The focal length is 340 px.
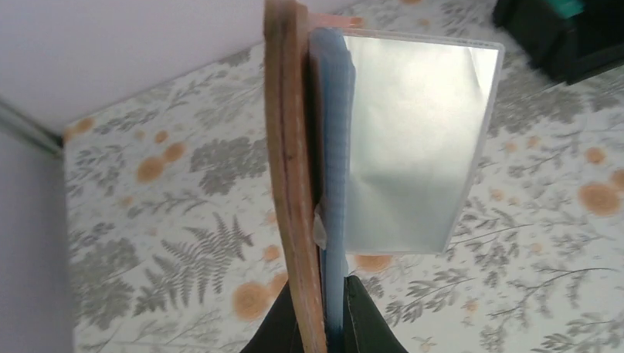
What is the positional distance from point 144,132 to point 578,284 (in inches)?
22.75

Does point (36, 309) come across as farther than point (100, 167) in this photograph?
No

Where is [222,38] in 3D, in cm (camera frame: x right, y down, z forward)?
(-14.0, -21.7, 52.2)

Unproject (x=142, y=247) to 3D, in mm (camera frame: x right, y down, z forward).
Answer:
(-212, 89, 421)

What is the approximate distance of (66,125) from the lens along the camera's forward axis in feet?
1.76

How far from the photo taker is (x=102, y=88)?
51.6 centimetres

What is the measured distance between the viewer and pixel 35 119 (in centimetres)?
51.2

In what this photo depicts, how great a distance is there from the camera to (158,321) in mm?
379

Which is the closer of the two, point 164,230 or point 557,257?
point 557,257

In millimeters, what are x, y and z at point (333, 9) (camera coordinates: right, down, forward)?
(36, -281, 555)

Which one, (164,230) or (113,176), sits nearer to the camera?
(164,230)

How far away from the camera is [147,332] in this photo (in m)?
0.38

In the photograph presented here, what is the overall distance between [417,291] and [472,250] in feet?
0.25

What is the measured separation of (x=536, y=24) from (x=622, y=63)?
116mm

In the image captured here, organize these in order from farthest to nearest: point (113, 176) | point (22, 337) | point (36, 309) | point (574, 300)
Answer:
point (113, 176), point (36, 309), point (22, 337), point (574, 300)

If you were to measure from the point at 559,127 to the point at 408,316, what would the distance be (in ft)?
0.98

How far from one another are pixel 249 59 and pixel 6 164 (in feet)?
1.20

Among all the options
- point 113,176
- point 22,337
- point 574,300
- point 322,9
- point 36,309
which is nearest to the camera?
point 574,300

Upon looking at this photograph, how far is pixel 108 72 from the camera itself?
1.633ft

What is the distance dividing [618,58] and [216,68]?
554 mm

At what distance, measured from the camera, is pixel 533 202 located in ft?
1.22

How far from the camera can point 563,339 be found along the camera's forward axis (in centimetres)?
31.3

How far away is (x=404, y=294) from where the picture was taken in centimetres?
35.2
